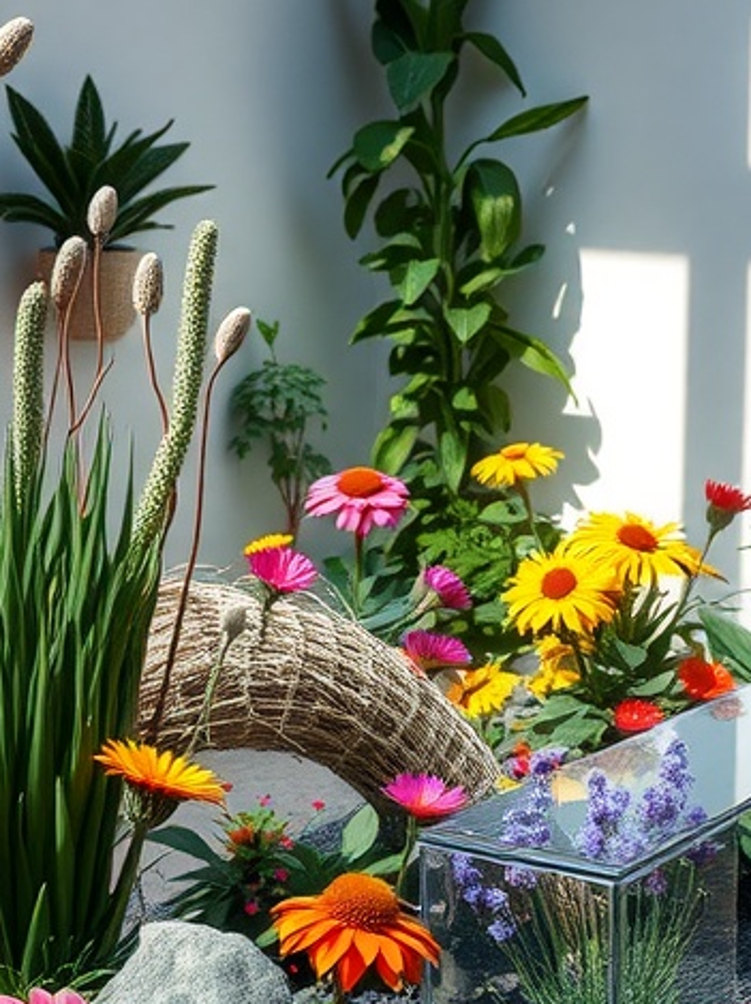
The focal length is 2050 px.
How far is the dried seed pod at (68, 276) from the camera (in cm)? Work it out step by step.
Edges: (80, 238), (57, 313)
Real size ≈ 8.5 cm
Apparent size = √((80 − 57)² + (313 − 238)²) = 78 px
Depth = focal length × real size ÷ apparent size = 2050 × 8.5 ÷ 78 = 223.4 cm
